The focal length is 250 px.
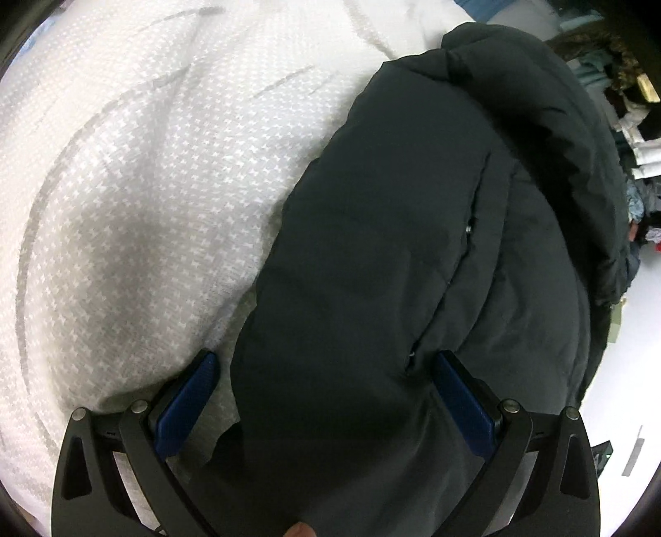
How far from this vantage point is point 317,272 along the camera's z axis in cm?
9.6

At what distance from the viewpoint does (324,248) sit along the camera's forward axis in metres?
0.097

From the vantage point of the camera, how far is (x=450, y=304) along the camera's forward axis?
11.0 centimetres

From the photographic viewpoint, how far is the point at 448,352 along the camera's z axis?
0.327 feet

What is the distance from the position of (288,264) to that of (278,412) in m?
0.058

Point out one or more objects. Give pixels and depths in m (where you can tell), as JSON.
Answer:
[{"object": "jacket", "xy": [413, 248]}, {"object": "bedspread", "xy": [124, 207], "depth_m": 0.083}]

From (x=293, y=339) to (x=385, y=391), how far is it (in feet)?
0.139

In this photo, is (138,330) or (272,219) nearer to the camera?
(138,330)

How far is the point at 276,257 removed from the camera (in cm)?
10.1

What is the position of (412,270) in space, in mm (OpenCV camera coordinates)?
(36, -3, 102)

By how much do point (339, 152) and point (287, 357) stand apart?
0.288 feet

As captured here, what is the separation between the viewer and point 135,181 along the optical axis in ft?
0.284

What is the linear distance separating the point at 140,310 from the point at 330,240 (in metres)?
0.087

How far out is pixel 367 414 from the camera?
0.288 ft

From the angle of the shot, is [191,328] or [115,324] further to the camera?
[191,328]

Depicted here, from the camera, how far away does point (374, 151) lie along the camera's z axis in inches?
3.90

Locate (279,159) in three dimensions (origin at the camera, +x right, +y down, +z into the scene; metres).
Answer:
(-0.023, -0.062, 0.121)
